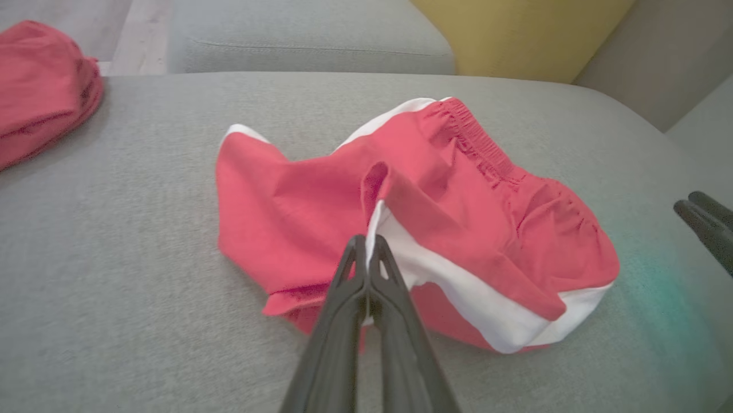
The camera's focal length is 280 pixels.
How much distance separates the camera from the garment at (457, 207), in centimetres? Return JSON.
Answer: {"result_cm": 18.7}
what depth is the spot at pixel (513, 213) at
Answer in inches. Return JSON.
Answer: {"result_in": 8.8}
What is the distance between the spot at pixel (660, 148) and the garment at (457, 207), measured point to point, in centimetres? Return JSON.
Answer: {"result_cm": 48.7}
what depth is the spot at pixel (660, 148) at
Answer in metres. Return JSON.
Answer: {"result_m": 0.426}
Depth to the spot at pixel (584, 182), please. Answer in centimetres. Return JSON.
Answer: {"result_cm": 30.4}
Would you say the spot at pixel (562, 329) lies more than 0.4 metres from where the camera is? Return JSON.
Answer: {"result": false}
